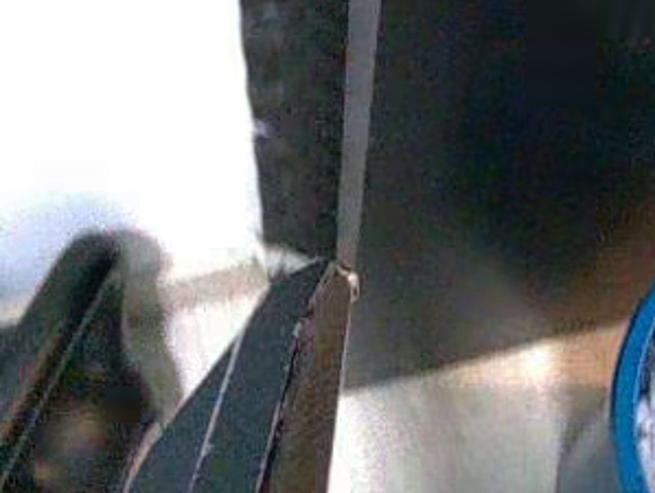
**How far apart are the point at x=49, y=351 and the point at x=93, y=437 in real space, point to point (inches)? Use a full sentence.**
Going straight from the point at x=49, y=351 to the point at x=93, y=437 covers 4.6 inches.

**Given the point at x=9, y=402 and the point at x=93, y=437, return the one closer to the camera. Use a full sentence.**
From the camera's viewpoint, the closer of the point at x=9, y=402 and the point at x=93, y=437 is the point at x=9, y=402.

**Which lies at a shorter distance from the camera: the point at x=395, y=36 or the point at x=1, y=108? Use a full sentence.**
When the point at x=395, y=36 and the point at x=1, y=108 are compared by distance to the camera, the closer is the point at x=395, y=36.

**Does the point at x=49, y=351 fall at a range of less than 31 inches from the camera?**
Yes.

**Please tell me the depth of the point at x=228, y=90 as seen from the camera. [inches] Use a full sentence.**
The point at x=228, y=90 has a depth from the camera of 21.7 inches.

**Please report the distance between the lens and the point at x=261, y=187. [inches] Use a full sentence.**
The point at x=261, y=187 lies at roughly 25.1 inches from the camera.

